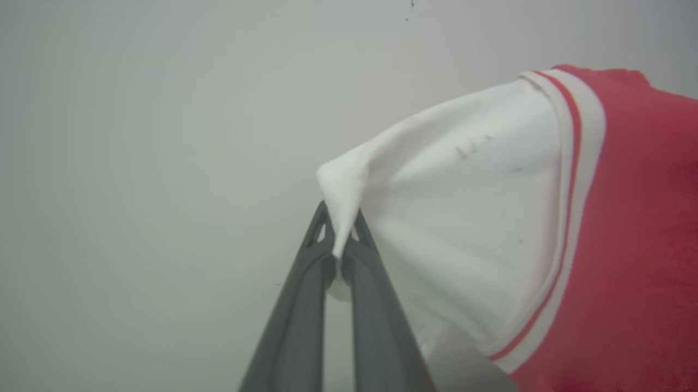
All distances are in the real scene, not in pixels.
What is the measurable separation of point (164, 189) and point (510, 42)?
0.47 metres

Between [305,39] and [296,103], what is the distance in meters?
0.07

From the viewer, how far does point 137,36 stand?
0.28 meters

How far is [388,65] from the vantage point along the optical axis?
13.00 inches

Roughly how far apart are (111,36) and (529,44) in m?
0.48

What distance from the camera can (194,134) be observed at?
318mm

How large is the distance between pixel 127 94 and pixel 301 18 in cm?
21.7

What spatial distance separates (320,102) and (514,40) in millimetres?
251

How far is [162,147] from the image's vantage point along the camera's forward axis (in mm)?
315

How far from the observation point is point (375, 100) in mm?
340

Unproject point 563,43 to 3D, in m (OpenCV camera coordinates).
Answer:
(0.258, -0.171, 0.304)

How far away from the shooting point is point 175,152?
0.32 m

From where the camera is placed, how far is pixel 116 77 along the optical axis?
0.955 feet

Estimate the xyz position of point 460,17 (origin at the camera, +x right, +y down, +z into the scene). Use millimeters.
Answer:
(139, -209, 319)

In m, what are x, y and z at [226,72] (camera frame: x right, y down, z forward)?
(-0.140, -0.134, 0.308)

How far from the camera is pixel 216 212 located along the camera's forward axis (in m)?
0.35

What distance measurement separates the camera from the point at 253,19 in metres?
0.30

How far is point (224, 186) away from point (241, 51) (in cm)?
16.4
